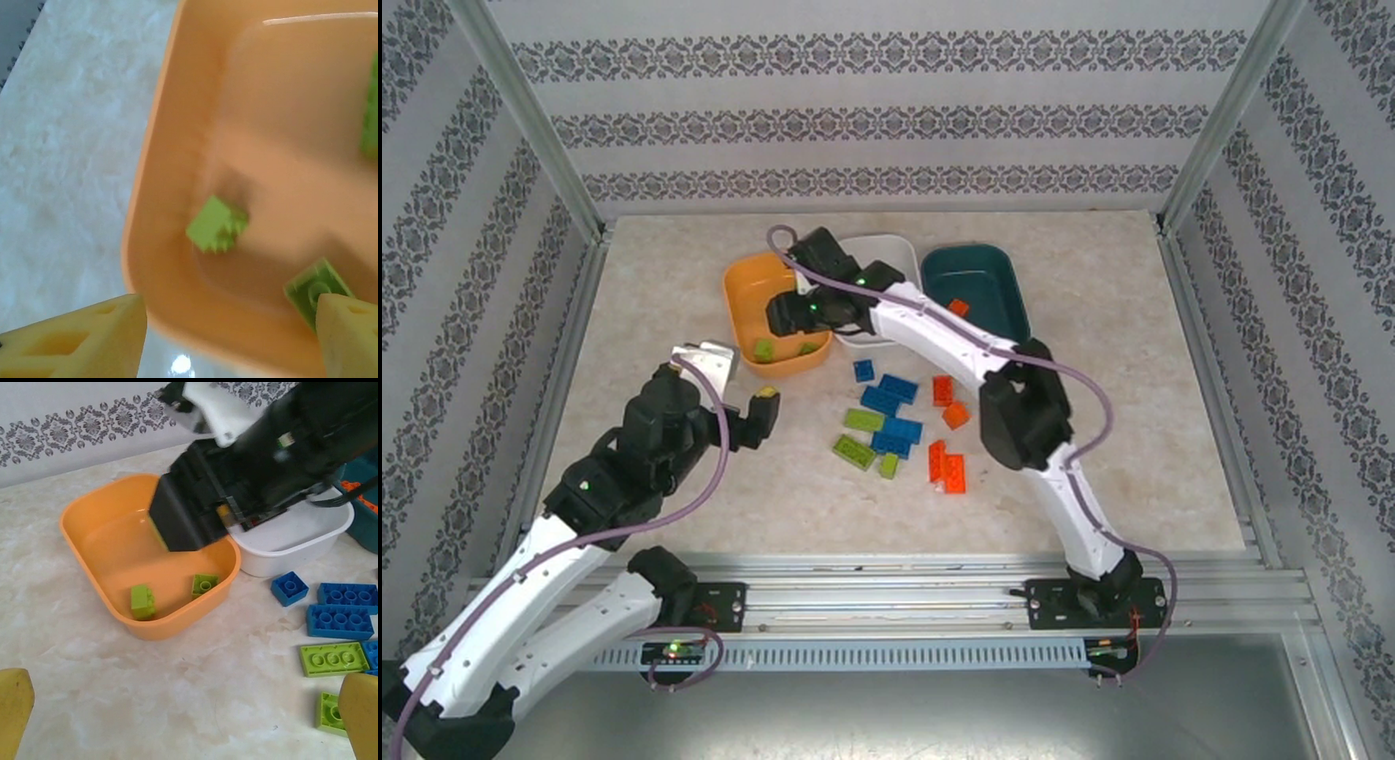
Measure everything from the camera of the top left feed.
For alignment with the orange tub @ (167, 157), the direction of travel is left.
Moving straight along its axis, the tool tip reaches the level of the orange tub @ (167, 157) after 0.13 m.
